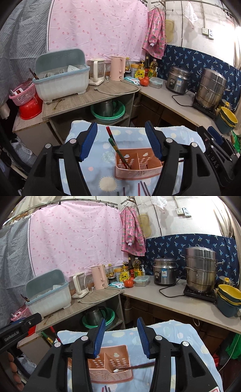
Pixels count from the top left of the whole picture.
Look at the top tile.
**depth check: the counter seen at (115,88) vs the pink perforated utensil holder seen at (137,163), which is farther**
I'd go with the counter.

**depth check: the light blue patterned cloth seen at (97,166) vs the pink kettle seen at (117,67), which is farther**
I'd go with the pink kettle.

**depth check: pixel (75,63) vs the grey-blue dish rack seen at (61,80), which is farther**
I'd go with pixel (75,63).

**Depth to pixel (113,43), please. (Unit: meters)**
The camera is 0.859 m from pixel (113,43).

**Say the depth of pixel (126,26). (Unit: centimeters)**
That's 83.3 cm.

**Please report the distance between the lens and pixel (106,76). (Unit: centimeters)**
It's roughly 97.7 cm from the lens.

